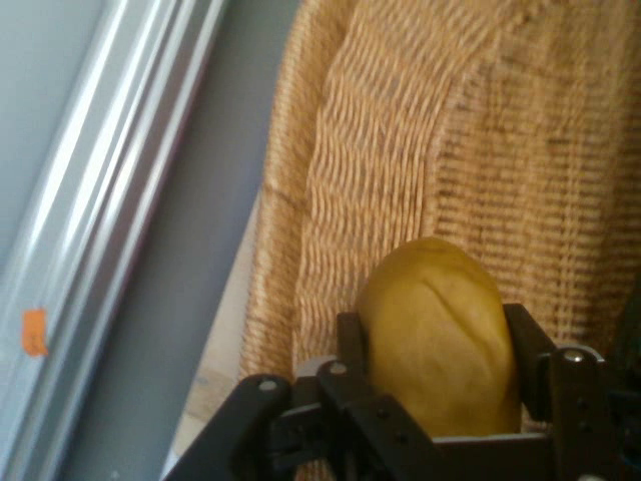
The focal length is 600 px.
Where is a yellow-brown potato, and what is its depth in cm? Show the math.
Position in the image: (431, 308)
Opposite edges: (369, 352), (507, 328)
Apparent size = √((507 − 369)² + (352 − 328)²) = 140 px
Physical size ≈ 3.8 cm
Distance = focal length × physical size ÷ apparent size = 600 × 3.8 ÷ 140 = 16.3 cm
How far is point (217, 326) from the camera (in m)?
0.299
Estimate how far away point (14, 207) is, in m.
0.426
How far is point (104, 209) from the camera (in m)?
0.423
